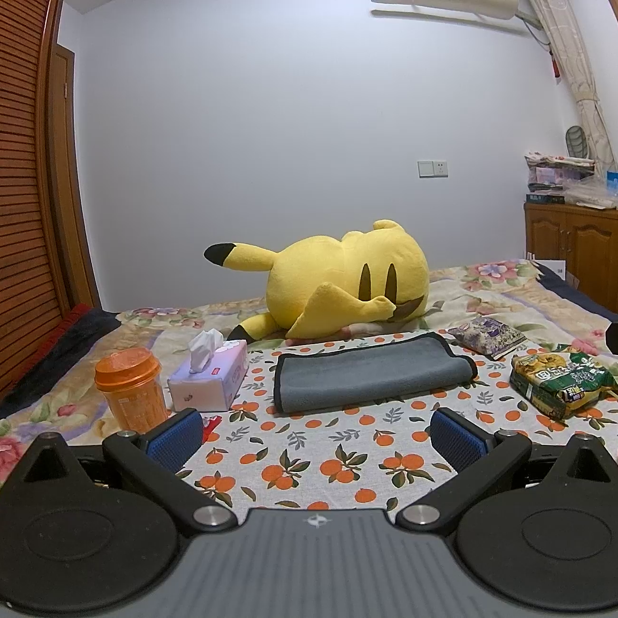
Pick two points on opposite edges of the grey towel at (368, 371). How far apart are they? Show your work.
Real span ~ 30.5 cm
Edge pixels: (274, 385), (468, 357)
Span in the image = sqrt((468 - 274)**2 + (385 - 357)**2) = 196 px
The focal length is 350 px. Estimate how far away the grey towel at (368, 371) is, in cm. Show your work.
Distance from the camera = focal length * real span / span in the image = 350 * 30.5 / 196 = 54.5 cm
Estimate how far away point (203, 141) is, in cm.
160.7
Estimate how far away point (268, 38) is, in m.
1.425
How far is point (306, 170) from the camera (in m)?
1.700
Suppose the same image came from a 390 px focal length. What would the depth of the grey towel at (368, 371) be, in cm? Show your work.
Distance from the camera = focal length * real span / span in the image = 390 * 30.5 / 196 = 60.7 cm
